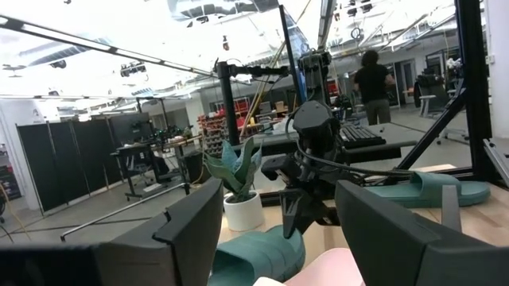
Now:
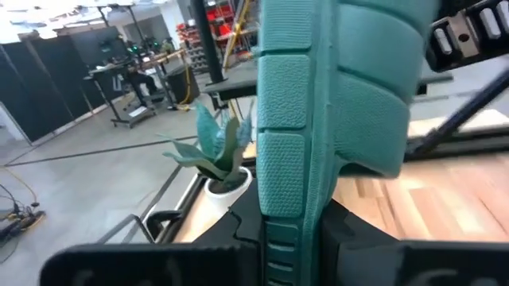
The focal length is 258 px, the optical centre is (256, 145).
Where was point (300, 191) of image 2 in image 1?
moved
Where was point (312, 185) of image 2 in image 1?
moved
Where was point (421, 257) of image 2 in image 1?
on the gripper
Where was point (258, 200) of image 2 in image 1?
on the gripper
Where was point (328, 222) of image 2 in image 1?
on the gripper
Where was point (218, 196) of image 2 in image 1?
[232, 207]
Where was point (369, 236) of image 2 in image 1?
on the gripper
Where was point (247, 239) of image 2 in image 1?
on the gripper
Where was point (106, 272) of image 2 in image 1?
on the gripper
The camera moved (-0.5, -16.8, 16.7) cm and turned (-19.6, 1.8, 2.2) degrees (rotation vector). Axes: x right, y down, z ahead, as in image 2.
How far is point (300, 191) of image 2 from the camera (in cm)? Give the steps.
Match in image 1: it moved, so can't triangulate
Depth by eye ≈ 7.7 cm
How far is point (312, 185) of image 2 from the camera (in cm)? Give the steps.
Match in image 1: it moved, so can't triangulate
Depth by eye ≈ 7.6 cm
